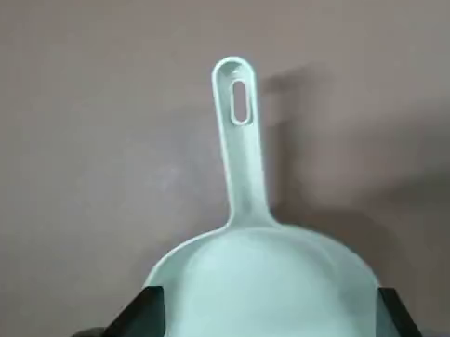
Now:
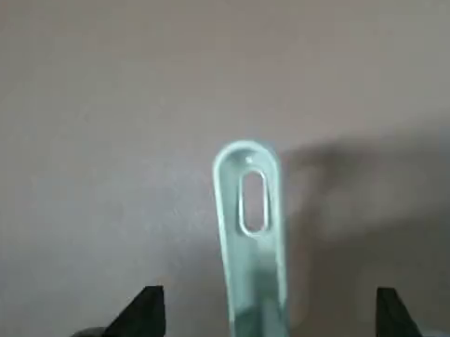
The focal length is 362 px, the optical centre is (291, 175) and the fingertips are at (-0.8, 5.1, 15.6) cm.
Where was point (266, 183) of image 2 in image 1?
[247, 88]
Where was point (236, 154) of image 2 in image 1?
[227, 66]
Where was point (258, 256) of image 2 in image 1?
[243, 141]
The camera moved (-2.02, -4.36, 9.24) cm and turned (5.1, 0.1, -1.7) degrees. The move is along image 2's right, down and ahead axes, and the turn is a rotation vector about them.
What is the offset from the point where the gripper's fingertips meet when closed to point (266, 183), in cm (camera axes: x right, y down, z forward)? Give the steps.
Match in image 1: (247, 88)
Lens distortion: small
With the camera's turn undone = (247, 88) rotated by (-5.1, -0.1, 1.7) degrees = (249, 120)
Shift in y = 120 - 183 = -63 px
Pixels from centre = 120 - 175 = -55 px
Depth = (focal length × move down - pixels from centre × move ahead) / shift = (362 × (-4.36) - (-55) × 9.24) / (-63) = (-1578.32 - (-508.2)) / (-63) = -1070.12 / (-63) = 17.0 cm
Right of the camera = (x - centre x) × depth / focal length = (266 - 291) × 17.0 / 362 = -1.2 cm
Down from the camera = (y - centre y) × depth / focal length = (183 - 175) × 17.0 / 362 = 0.4 cm
From the fingertips = (right, down, depth) - fingertips = (-1.2, 0.4, 17.0) - (-0.8, 5.1, 15.6) = (-0.4, -4.7, 1.4) cm
Would closing now pinch that exact spot? no
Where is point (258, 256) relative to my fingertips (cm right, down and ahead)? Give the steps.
Match in image 1: (243, 141)
Lens distortion: small
With the camera's turn undone = (243, 141) rotated by (-5.1, -0.1, 1.7) degrees = (243, 172)
Shift in y = 172 - 256 = -84 px
Pixels from centre = 172 - 175 = -3 px
Depth = (focal length × move down - pixels from centre × move ahead) / shift = (362 × (-4.36) - (-3) × 9.24) / (-84) = (-1578.32 - (-27.72)) / (-84) = -1550.6 / (-84) = 18.5 cm
Right of the camera = (x - centre x) × depth / focal length = (258 - 291) × 18.5 / 362 = -1.7 cm
Down from the camera = (y - centre y) × depth / focal length = (256 - 175) × 18.5 / 362 = 4.1 cm
From the fingertips = (right, down, depth) - fingertips = (-1.7, 4.1, 18.5) - (-0.8, 5.1, 15.6) = (-0.9, -1.0, 2.9) cm
Would closing now pinch that exact spot? no
